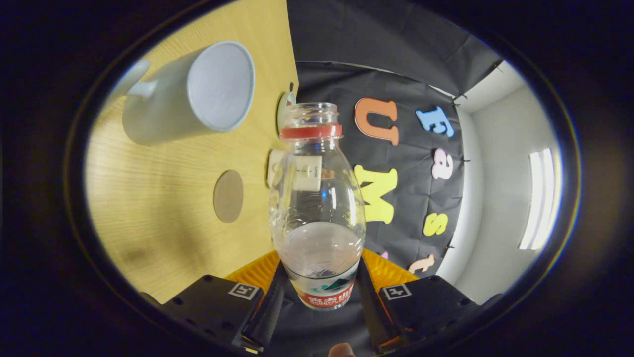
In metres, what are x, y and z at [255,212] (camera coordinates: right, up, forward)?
(-0.168, -0.082, 0.383)

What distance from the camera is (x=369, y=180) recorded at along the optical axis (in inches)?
34.12

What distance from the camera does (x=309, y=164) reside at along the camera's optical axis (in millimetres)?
82

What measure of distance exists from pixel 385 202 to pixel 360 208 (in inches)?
34.34

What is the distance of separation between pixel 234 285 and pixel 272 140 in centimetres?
45.1

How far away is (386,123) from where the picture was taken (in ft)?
2.901

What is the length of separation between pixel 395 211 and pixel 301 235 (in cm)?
95.4

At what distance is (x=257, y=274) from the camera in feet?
0.293

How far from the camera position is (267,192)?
449 mm

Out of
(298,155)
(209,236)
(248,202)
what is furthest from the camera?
(248,202)

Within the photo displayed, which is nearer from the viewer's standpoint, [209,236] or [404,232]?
[209,236]

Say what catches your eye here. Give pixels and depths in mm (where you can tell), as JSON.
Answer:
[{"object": "wooden table", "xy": [163, 223]}, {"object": "round brown coaster", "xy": [228, 196], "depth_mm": 267}, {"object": "white cup", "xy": [198, 93]}, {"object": "bottle", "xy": [318, 208], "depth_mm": 83}]

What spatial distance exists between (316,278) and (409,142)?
107.8 cm

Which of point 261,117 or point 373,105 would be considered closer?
point 261,117

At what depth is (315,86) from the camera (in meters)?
0.812

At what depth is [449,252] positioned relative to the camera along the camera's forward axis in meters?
1.093

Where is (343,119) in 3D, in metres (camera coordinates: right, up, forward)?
(0.117, 0.415, 0.835)

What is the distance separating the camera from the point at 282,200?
0.286 ft
